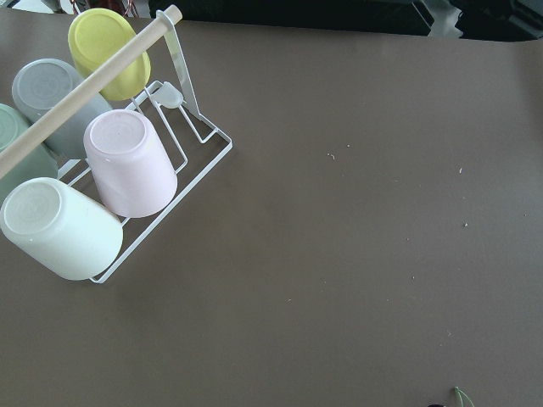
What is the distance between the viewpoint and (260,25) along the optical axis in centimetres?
55.5

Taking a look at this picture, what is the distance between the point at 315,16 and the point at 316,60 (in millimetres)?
62

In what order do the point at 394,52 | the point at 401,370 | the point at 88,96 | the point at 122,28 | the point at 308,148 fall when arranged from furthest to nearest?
the point at 394,52 → the point at 308,148 → the point at 401,370 → the point at 122,28 → the point at 88,96

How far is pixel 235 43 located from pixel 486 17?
1.276 feet

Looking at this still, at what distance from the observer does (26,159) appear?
347mm

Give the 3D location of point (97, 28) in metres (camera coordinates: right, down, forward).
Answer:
(-0.155, -0.158, 0.349)

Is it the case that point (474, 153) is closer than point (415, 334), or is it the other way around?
point (415, 334)

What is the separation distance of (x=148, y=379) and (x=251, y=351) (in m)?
0.114

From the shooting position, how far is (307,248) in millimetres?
470

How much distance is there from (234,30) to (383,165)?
279 millimetres

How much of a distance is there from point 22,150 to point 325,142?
335 millimetres

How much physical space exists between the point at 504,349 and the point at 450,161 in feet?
0.764

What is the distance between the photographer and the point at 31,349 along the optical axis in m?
0.424

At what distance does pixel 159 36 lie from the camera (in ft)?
1.128

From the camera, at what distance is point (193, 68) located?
0.531 metres

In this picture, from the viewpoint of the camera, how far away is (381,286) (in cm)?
46.2

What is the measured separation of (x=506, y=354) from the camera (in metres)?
0.447

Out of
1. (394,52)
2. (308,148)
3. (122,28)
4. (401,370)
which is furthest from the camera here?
(394,52)

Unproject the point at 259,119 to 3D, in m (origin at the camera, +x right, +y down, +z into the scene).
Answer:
(-0.017, -0.112, 0.514)

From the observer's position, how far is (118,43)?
0.355 metres

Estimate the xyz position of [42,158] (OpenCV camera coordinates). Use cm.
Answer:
(-21.5, -4.4, 37.0)

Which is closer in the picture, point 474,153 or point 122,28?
point 122,28
